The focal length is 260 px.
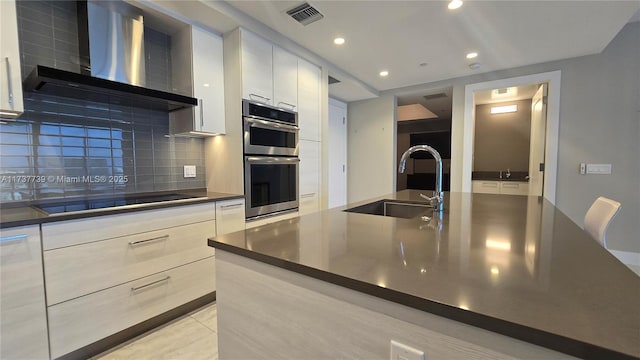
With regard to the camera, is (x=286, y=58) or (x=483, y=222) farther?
(x=286, y=58)

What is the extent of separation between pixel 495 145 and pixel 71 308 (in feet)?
20.7

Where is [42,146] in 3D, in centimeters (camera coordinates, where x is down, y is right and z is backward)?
(-22, -182, -172)

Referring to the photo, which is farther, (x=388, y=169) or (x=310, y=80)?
(x=388, y=169)

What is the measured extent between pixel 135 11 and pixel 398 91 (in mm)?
3707

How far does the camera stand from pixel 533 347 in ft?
1.45

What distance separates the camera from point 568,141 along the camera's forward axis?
3287 mm

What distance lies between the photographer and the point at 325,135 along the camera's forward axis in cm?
326

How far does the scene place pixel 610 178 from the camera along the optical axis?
3094 mm

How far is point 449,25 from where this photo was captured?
2439 millimetres

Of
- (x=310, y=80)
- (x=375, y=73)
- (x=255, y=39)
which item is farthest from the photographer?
(x=375, y=73)

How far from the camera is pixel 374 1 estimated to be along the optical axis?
2.10 metres

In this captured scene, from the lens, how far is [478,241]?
0.89m

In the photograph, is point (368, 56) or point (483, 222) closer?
point (483, 222)

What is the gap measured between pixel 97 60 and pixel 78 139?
571 mm

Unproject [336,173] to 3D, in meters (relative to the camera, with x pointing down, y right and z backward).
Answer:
(-0.12, 0.30, -4.79)

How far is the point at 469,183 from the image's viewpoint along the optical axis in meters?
3.91

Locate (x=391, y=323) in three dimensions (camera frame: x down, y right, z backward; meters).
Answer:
(0.32, 0.16, -0.58)

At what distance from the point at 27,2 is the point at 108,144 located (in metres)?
0.96

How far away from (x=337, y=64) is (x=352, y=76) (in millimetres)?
469

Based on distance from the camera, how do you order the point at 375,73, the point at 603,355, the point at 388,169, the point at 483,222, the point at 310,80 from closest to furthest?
the point at 603,355 → the point at 483,222 → the point at 310,80 → the point at 375,73 → the point at 388,169

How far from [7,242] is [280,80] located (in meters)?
2.22

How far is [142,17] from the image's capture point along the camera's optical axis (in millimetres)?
2023
